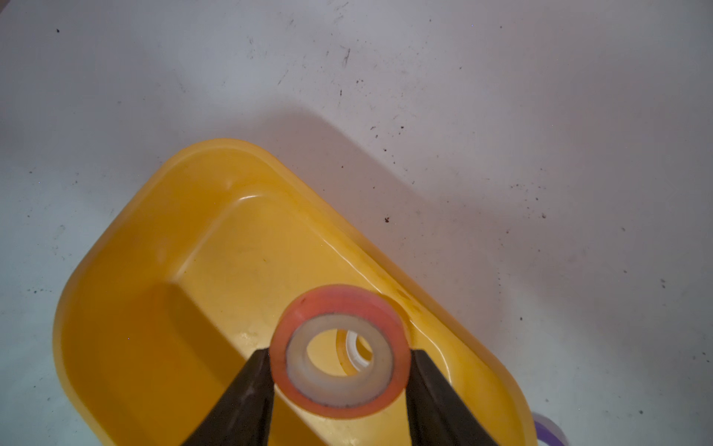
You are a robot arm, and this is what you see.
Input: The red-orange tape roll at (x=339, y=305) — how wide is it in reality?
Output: 2.1 inches
